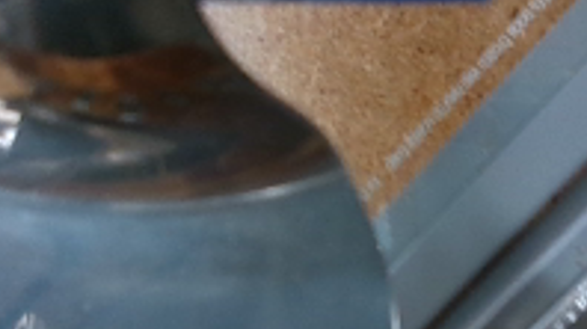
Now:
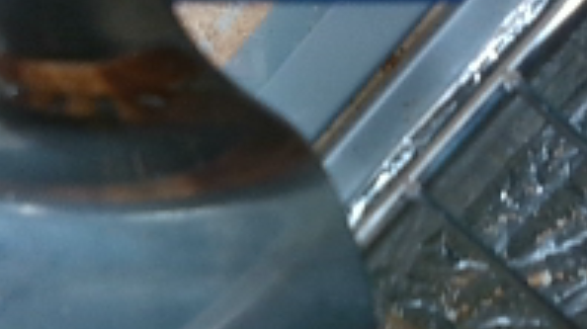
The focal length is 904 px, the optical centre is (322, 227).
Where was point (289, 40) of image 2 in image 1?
[460, 177]
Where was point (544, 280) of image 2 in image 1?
out of view
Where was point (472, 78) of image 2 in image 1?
out of view
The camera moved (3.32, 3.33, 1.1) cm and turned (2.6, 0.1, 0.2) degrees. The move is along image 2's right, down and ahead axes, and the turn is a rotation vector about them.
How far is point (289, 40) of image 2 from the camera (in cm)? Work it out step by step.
In image 1: (460, 177)
Lens distortion: small
Without the rotation = (460, 177) rotated by (-2.6, -0.1, -0.2) degrees = (458, 218)
Disparity in y = 218 − 40 = 178 px
Pixels from centre = 218 − 227 = -9 px
Depth = (focal length × move down − pixels from centre × move ahead) / disparity = (904 × 3.33 − (-9) × 1.1) / 178 = (3010.32 − (-9.9)) / 178 = 3020.22 / 178 = 17.0 cm
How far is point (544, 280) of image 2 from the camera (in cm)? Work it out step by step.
In image 1: out of view, so can't triangulate
Estimated depth ≈ 18.0 cm
